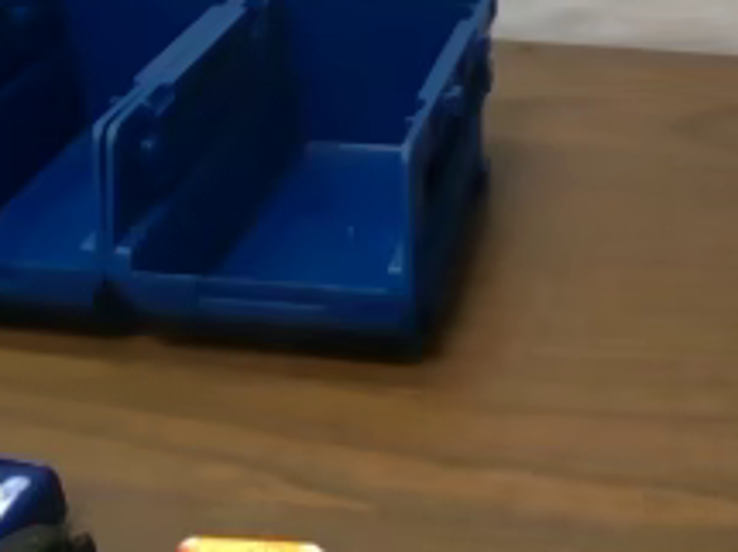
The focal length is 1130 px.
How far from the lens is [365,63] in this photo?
495 mm

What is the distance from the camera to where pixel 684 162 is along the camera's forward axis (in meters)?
0.49

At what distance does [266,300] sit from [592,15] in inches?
11.65

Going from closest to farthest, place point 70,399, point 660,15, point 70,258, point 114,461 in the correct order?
1. point 114,461
2. point 70,399
3. point 70,258
4. point 660,15

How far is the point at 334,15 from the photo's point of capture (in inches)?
19.14

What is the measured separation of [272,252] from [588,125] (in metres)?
0.17

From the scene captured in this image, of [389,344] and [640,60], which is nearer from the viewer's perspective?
[389,344]

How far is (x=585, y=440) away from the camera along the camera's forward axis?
0.35m

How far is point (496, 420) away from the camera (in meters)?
0.37

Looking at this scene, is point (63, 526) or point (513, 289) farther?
point (513, 289)

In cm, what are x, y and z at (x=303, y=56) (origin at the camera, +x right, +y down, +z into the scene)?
(-2.6, -9.5, 49.8)

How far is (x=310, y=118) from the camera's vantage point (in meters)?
0.51

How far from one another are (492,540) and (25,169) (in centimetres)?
27.6

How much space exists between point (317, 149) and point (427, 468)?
203 millimetres

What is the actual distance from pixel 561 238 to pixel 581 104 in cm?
12.5

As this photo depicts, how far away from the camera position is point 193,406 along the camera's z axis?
1.265 ft

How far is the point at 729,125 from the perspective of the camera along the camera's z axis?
1.705ft

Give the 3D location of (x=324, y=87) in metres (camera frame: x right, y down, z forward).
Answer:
(-0.018, -0.083, 0.504)

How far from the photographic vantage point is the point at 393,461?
0.35 metres

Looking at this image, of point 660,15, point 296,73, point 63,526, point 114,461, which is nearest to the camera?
point 63,526

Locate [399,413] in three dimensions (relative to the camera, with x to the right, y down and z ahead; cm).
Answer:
(1.1, 4.4, 37.4)

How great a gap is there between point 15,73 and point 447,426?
0.802 feet

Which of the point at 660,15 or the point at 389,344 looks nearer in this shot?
the point at 389,344
